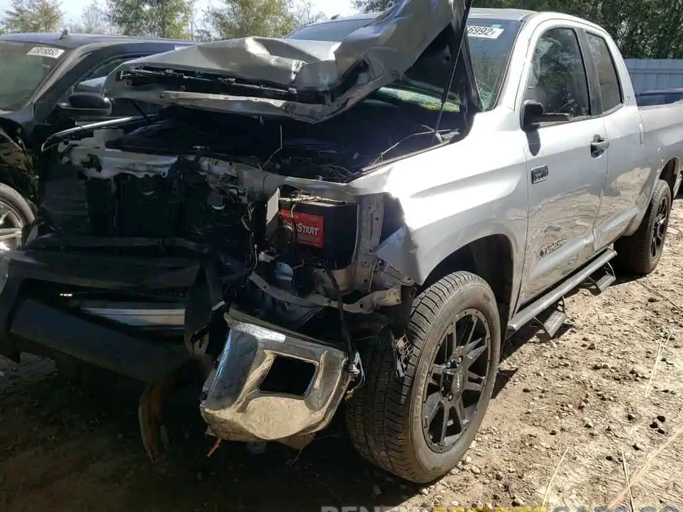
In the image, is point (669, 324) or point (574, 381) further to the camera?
point (669, 324)

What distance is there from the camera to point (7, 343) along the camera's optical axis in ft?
8.75

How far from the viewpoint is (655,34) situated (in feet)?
69.0

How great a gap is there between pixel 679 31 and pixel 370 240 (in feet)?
75.6

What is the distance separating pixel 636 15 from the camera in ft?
68.5

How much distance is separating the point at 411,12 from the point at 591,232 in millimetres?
2138

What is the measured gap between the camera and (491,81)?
3090 mm

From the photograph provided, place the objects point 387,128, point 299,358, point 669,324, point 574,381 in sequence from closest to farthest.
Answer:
point 299,358 → point 387,128 → point 574,381 → point 669,324

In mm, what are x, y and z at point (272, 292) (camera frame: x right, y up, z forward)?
(-248, -133, 2263)

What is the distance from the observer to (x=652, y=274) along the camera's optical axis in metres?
5.83

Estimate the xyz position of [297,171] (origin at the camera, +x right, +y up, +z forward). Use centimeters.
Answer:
(-17, 32, 241)

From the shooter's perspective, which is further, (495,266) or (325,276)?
(495,266)

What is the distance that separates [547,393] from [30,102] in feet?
14.2

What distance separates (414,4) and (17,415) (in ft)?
8.78

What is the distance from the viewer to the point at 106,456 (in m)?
2.80

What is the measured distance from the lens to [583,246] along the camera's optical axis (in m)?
3.89

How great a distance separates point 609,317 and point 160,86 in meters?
3.62

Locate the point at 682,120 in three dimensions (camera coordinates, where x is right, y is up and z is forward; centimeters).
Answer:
(303, 121, 565)

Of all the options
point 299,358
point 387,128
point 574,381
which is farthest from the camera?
point 574,381

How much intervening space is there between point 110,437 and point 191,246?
1.07 metres

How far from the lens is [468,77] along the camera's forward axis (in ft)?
8.89

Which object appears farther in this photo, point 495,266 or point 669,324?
point 669,324

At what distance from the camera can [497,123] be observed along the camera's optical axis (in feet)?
9.42
